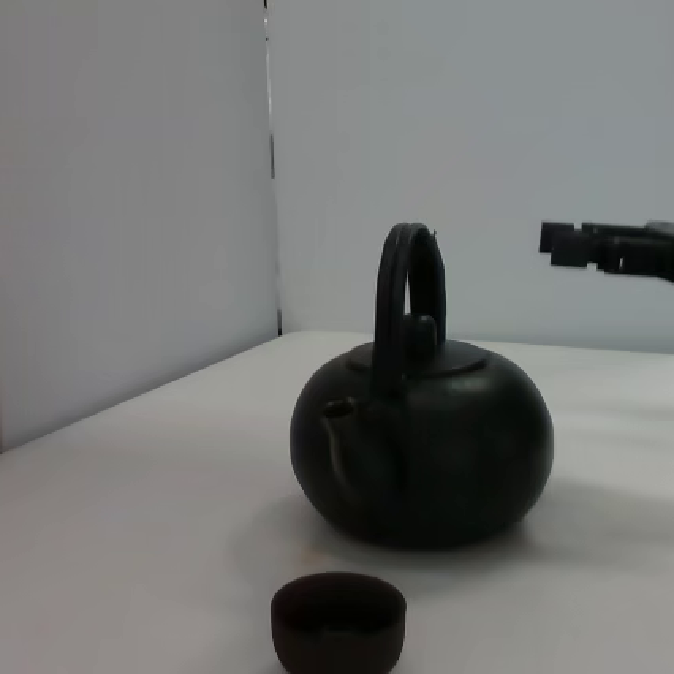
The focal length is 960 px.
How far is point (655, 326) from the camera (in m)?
0.849
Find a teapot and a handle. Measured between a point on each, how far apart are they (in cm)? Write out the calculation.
Teapot: at (421, 432), depth ~ 44.0 cm
Handle: at (412, 255), depth ~ 49.0 cm
Gap in the image plane ~ 8.3 cm
Depth gap = 49.0 - 44.0 = 5.0 cm
Straight-line distance = sqrt(gap in the image plane**2 + depth gap**2) = sqrt(8.3**2 + 5.0**2) = 9.7 cm
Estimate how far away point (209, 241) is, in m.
0.868
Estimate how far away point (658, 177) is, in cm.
82.5
